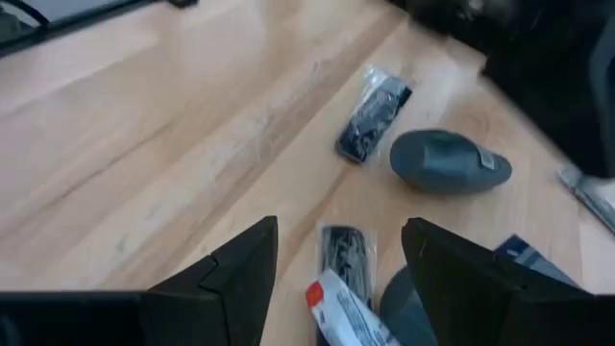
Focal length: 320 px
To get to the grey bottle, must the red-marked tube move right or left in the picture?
right

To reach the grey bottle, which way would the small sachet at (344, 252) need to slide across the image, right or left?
right

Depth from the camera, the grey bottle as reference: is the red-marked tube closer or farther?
closer

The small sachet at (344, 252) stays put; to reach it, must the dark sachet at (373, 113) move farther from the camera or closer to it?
closer

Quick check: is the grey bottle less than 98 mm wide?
Yep.

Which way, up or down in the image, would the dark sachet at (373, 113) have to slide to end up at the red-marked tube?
down

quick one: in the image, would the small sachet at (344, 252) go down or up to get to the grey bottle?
up

